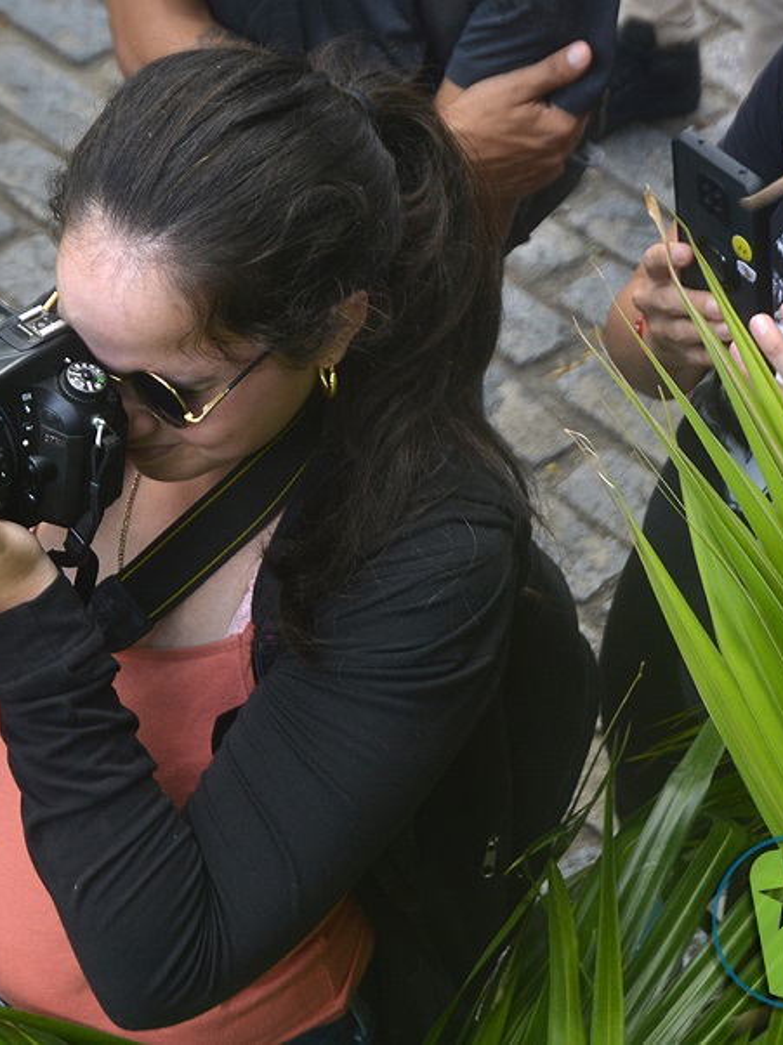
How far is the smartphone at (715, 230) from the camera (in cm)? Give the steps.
Edge pixels: (684, 130), (747, 322)
Real size across the line of sight ≈ 18.0 cm
Apparent size = √((747 − 684)² + (322 − 130)²) = 202 px
Focal length ≈ 3870 px
Distance = focal length × real size ÷ apparent size = 3870 × 18.0 ÷ 202 = 344.9 cm
